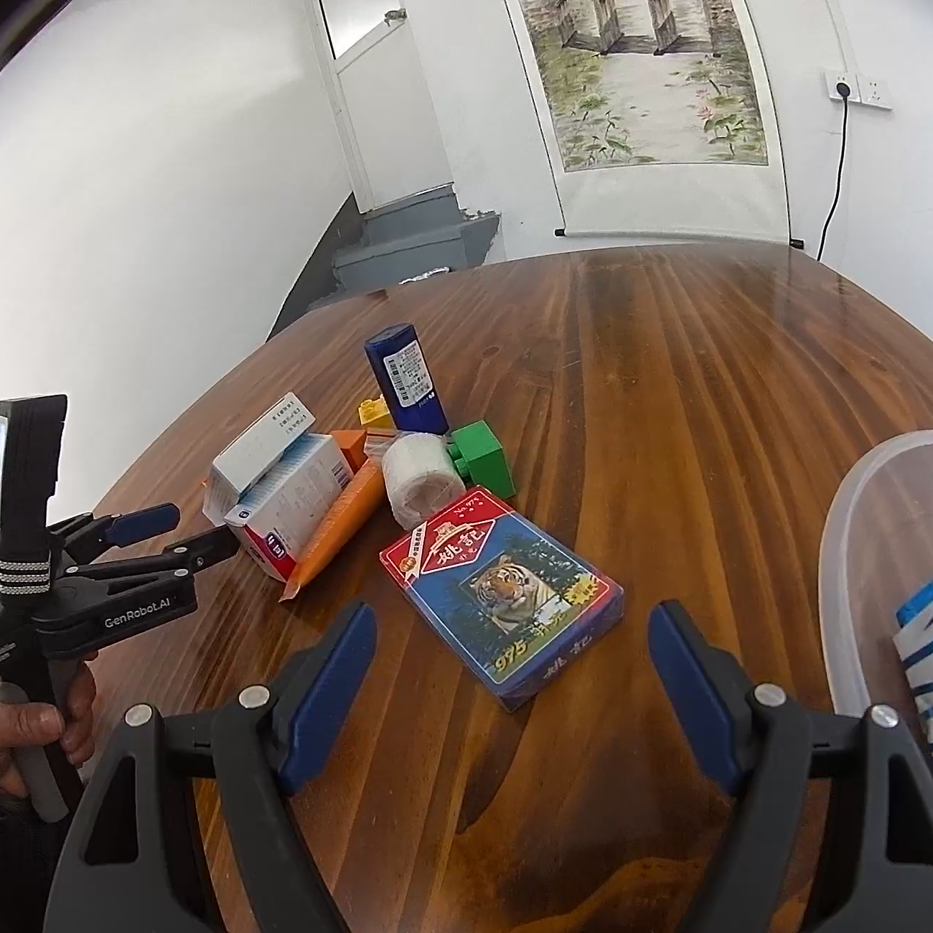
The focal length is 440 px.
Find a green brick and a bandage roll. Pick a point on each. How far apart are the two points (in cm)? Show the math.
Green brick: pixel (484, 456), depth ≈ 21.3 cm
Bandage roll: pixel (420, 481), depth ≈ 20.3 cm
Offset across the image ≈ 3.2 cm
Depth offset = 21.3 − 20.3 = 1.0 cm
Total distance = √(offset across the image² + depth offset²) = √(3.2² + 1.0²) = 3.4 cm
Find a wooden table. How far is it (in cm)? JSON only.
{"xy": [735, 402], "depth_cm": 25.5}
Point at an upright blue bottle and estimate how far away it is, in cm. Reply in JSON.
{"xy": [405, 381], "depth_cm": 22.2}
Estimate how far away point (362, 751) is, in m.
0.140
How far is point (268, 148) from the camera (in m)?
1.272
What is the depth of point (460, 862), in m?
0.104
